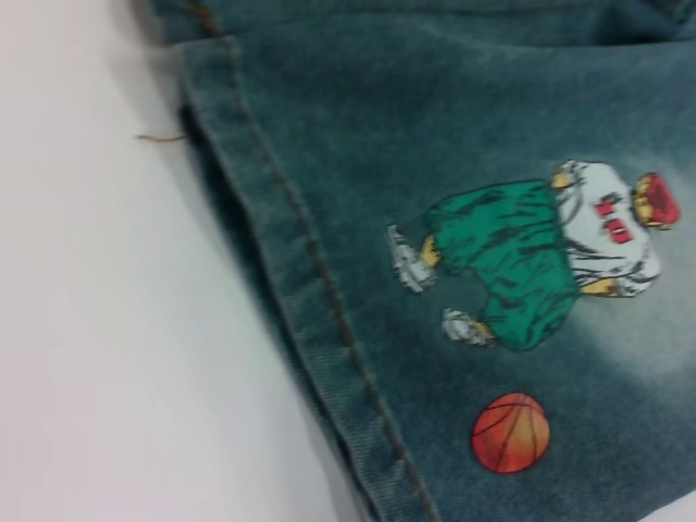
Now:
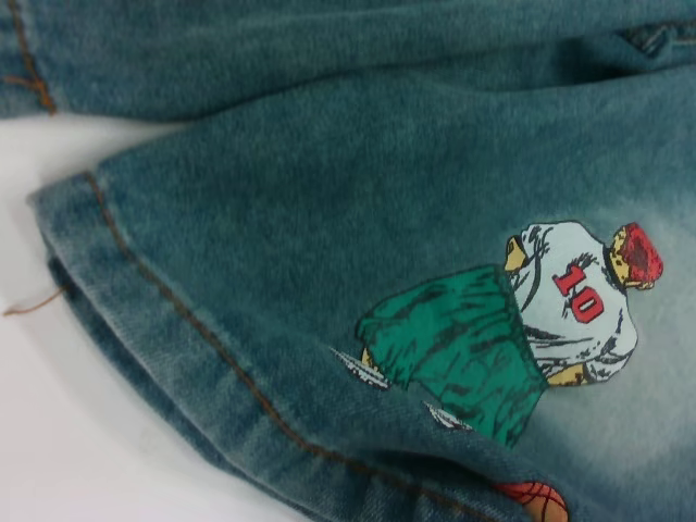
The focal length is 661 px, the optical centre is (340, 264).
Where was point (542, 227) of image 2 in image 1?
[579, 164]
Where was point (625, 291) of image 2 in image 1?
[648, 229]
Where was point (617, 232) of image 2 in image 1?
[642, 177]
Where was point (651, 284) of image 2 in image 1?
[670, 226]
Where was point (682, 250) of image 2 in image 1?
[695, 204]
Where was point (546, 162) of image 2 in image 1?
[585, 108]
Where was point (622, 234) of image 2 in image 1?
[648, 179]
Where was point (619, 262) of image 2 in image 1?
[644, 203]
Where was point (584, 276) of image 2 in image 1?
[615, 210]
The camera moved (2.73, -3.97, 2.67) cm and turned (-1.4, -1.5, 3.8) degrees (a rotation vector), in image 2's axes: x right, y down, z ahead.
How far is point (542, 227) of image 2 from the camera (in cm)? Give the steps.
Same point in image 1: (579, 164)
Lens distortion: small
Without the rotation = (579, 164) rotated by (1.4, 1.5, -3.8) degrees = (592, 130)
Shift in y = 130 - 227 = -97 px
Pixels from centre = 130 - 264 = -134 px
Depth = (focal length × move down - pixels from centre × move ahead) / shift = (661 × (-3.97) - (-134) × 2.67) / (-97) = (-2624.17 - (-357.78)) / (-97) = -2266.39 / (-97) = 23.4 cm
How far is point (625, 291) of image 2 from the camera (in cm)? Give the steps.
Same point in image 1: (648, 229)
Lens distortion: small
Without the rotation = (648, 229) rotated by (1.4, 1.5, -3.8) degrees = (666, 191)
Shift in y = 191 - 291 = -100 px
Pixels from centre = 191 - 264 = -73 px
Depth = (focal length × move down - pixels from centre × move ahead) / shift = (661 × (-3.97) - (-73) × 2.67) / (-100) = (-2624.17 - (-194.91)) / (-100) = -2429.26 / (-100) = 24.3 cm
